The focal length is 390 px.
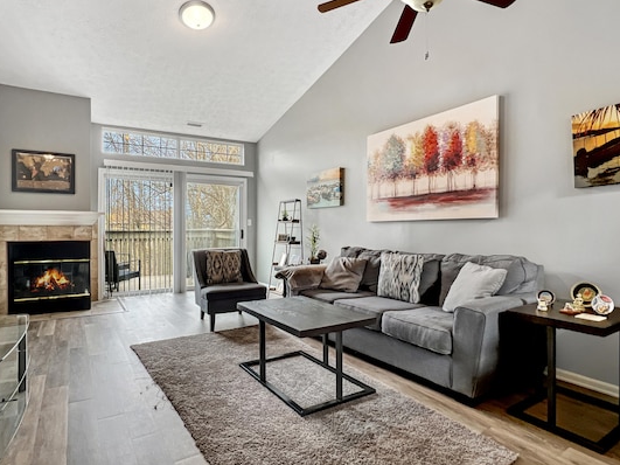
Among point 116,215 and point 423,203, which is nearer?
point 423,203

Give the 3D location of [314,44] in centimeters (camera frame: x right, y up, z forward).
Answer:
(4, 227, 470)

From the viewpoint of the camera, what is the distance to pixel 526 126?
316cm

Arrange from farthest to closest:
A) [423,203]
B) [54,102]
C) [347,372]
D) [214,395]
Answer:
[54,102] > [423,203] > [347,372] > [214,395]

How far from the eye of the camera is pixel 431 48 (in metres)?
3.85

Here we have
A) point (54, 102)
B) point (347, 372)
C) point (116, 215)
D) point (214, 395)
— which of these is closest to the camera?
point (214, 395)

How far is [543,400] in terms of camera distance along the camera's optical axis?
262 cm

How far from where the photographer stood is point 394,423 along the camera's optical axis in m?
2.23

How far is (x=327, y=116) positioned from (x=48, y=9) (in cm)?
330

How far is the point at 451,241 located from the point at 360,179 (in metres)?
1.45

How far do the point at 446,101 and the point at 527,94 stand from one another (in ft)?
2.45

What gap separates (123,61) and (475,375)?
15.8 feet

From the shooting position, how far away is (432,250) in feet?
12.9

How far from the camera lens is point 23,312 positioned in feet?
15.1

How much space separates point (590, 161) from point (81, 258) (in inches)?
219

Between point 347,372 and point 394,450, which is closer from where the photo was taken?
point 394,450

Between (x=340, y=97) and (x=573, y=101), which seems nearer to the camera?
(x=573, y=101)

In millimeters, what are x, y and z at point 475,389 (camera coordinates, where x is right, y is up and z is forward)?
(1009, -964, 2440)

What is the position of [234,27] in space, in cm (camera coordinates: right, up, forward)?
(-84, 224, 418)

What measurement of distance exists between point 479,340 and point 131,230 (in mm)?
5331

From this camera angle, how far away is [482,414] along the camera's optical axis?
7.87 ft

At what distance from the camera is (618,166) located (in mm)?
2635

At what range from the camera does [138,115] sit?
18.6 feet
